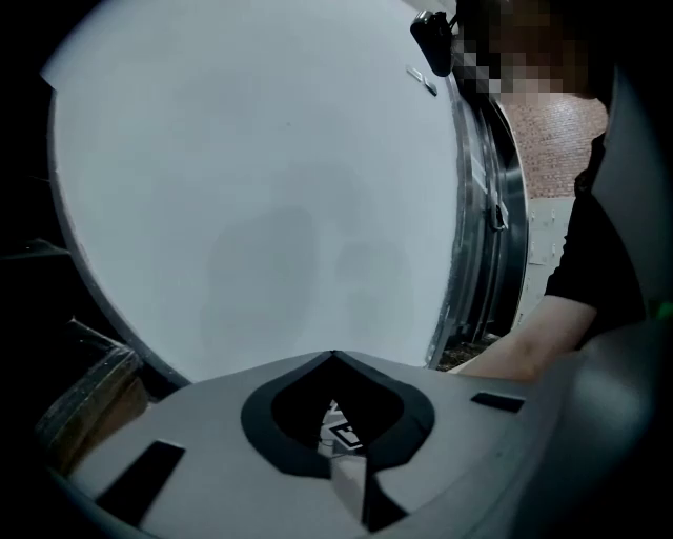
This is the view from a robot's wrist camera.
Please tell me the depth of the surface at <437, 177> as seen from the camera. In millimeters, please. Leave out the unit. 444
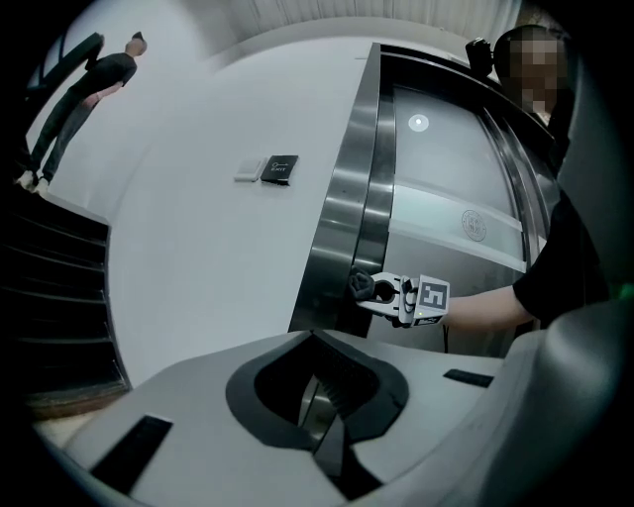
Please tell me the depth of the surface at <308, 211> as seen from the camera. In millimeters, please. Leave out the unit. 320
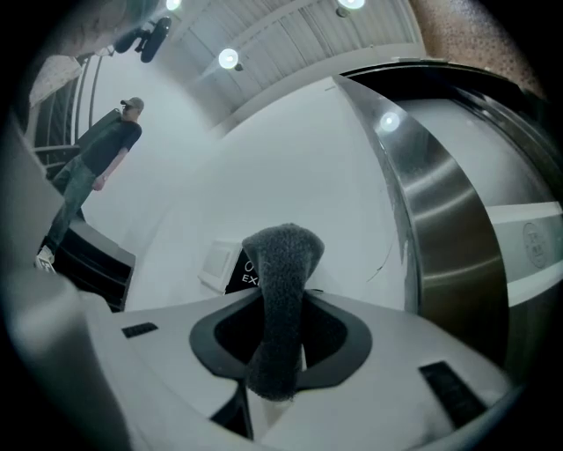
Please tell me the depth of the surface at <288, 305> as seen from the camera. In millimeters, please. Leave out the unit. 80
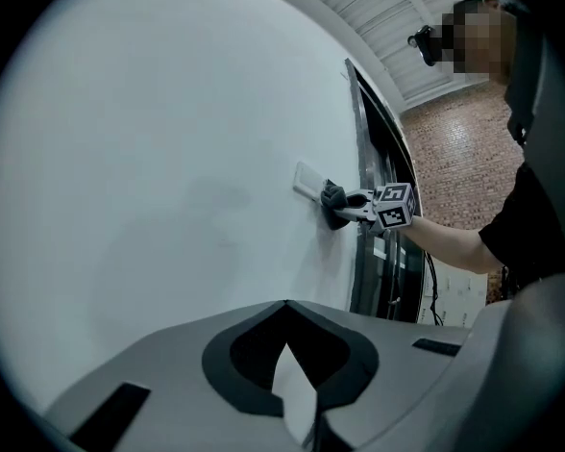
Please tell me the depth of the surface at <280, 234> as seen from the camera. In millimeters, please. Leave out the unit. 299
